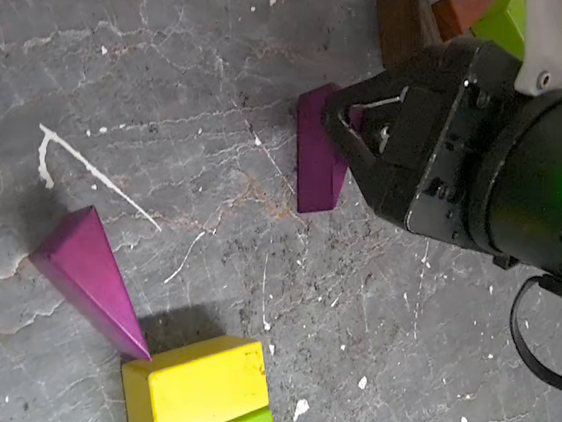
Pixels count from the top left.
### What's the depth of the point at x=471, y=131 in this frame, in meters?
Somewhere near 0.197 m.

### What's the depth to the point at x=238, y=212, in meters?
About 0.273 m.

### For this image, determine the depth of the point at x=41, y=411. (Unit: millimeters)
It's 197 mm away.

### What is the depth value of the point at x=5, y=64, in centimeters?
Estimated at 20.3 cm.

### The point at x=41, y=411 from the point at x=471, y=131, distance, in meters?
Looks like 0.193 m.

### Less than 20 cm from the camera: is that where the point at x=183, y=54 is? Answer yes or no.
no

